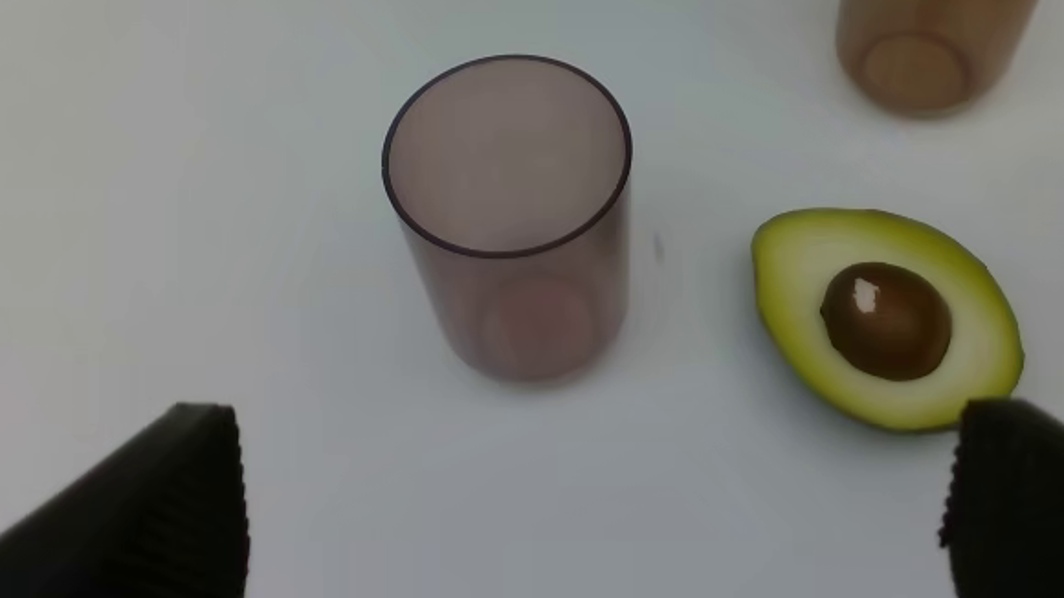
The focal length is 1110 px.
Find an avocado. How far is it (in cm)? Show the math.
Position in the image: (890, 318)
Edges: (764, 320), (1015, 320)
Size in the image = 1015 − 764 = 251 px
Actual size ≈ 7.6 cm
Distance = focal length × actual size ÷ size in the image = 1110 × 7.6 ÷ 251 = 33.6 cm
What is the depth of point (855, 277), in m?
0.351
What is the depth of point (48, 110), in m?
0.466
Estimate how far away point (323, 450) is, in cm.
37.5
